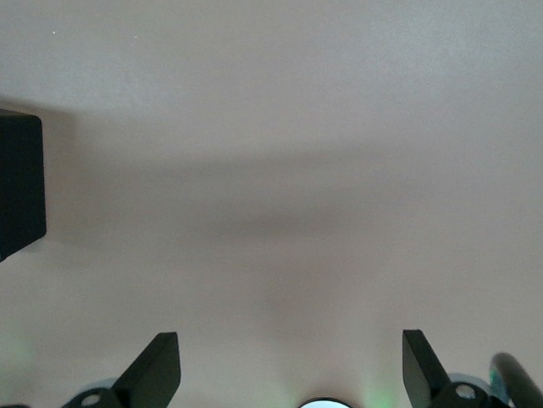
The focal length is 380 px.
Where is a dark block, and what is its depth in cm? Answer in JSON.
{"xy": [20, 182], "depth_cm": 60.8}
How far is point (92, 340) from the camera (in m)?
0.76
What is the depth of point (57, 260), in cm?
71.2
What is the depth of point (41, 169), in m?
0.65
